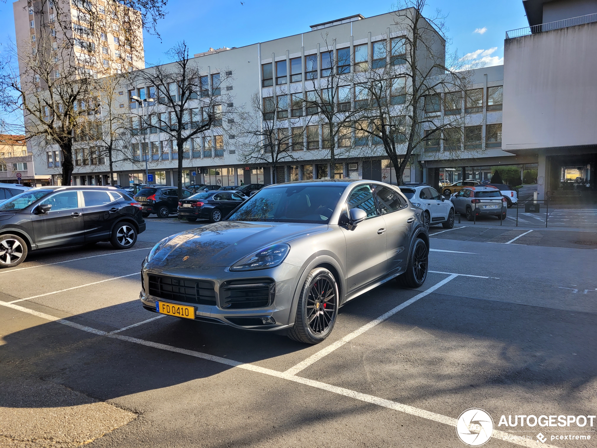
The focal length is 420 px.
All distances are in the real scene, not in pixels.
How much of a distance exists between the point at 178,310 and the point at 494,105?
39.7 meters

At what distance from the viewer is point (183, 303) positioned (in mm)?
3959

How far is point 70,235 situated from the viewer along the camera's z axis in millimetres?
9797

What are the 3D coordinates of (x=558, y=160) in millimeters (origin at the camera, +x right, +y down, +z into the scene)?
(23330, -5682, 37531)

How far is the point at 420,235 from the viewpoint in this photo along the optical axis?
6.59m

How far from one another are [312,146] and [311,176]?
10.6 feet

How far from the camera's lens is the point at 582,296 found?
609cm

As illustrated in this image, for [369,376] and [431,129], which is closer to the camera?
[369,376]

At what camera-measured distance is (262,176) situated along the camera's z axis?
49188mm

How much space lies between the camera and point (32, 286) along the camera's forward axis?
716cm

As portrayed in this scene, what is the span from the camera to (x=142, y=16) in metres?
7.27

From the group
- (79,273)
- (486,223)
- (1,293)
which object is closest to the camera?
(1,293)

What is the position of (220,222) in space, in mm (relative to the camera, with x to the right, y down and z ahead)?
(-976, -15, 5215)

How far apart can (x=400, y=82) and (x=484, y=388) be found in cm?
3668

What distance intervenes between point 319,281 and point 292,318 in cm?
52

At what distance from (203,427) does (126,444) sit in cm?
49

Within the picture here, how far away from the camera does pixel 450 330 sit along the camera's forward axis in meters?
4.70

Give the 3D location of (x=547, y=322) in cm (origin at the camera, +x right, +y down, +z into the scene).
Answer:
(296, 117, 496)

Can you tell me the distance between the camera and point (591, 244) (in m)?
11.6

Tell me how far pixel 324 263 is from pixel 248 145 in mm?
43269

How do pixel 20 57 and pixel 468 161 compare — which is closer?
pixel 20 57

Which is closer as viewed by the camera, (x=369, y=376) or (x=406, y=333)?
(x=369, y=376)

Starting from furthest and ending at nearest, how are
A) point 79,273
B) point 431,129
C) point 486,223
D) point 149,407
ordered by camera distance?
1. point 431,129
2. point 486,223
3. point 79,273
4. point 149,407
